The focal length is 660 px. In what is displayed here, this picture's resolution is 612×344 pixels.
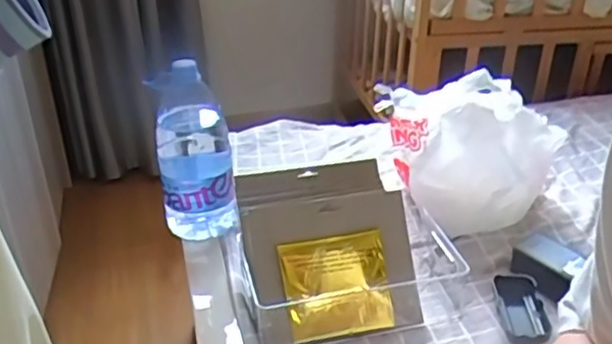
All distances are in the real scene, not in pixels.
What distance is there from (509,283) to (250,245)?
1.061 feet

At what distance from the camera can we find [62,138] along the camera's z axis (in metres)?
1.75

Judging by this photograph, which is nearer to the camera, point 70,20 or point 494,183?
point 494,183

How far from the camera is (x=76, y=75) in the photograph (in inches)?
68.73

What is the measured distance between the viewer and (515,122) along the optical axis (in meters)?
0.90

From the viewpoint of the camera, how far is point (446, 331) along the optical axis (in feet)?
2.54

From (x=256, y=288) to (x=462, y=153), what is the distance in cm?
34.4

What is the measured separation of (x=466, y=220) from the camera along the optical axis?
0.92 meters

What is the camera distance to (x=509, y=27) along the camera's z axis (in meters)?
1.37

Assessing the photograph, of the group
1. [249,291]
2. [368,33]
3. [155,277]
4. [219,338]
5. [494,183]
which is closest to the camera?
[249,291]

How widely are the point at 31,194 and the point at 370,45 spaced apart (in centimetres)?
94.7

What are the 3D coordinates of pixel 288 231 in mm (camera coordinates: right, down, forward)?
(-21, 72, 791)

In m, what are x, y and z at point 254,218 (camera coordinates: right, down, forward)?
(-0.061, 0.056, 0.777)

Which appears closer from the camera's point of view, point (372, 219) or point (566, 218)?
point (372, 219)

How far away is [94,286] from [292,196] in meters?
0.81

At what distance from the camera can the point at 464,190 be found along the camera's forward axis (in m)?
0.92

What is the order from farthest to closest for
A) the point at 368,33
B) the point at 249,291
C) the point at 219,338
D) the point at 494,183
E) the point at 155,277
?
1. the point at 368,33
2. the point at 155,277
3. the point at 219,338
4. the point at 494,183
5. the point at 249,291

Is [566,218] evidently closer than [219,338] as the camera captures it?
Yes

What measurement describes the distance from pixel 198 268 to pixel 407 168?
0.34 m

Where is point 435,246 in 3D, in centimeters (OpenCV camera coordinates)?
(17.7, 10.1, 89.5)

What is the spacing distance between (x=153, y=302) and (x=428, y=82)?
77.4 cm

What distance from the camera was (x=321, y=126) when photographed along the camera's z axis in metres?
1.24

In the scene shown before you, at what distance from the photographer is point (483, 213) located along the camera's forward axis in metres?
0.92
